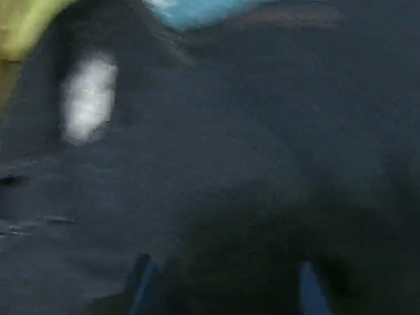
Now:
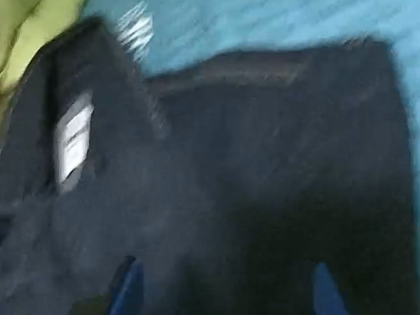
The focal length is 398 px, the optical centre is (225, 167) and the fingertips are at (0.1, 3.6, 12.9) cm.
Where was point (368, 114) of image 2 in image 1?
[415, 48]
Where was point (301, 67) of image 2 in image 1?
[339, 9]
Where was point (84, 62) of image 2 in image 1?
[101, 23]
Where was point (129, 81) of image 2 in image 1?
[155, 33]
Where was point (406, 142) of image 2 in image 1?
out of view
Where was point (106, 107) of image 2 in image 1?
[130, 63]
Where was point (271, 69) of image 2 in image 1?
[308, 12]
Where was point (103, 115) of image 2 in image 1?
[127, 72]
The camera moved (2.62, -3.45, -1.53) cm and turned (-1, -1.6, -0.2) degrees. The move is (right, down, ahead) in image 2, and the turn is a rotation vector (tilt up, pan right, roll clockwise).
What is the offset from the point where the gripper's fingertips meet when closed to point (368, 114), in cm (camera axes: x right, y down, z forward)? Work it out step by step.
Same point in image 1: (415, 48)
Lens distortion: too large to triangulate
Depth by eye ≈ 18.1 cm
Right of the camera ≈ 6.8 cm
Down from the camera ≈ -2.5 cm
Offset = (right, down, depth) − fingertips = (6.8, -2.5, 18.1) − (0.1, 3.6, 12.9) = (6.7, -6.1, 5.2) cm
If I closed now, would that point be between the fingertips? no
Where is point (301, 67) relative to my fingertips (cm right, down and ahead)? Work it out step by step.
Same point in image 1: (339, 9)
Lens distortion: too large to triangulate
Depth by eye ≈ 21.1 cm
Right of the camera ≈ 4.2 cm
Down from the camera ≈ -5.5 cm
Offset = (right, down, depth) − fingertips = (4.2, -5.5, 21.1) − (0.1, 3.6, 12.9) = (4.1, -9.1, 8.2) cm
If I closed now, would that point be between the fingertips? no
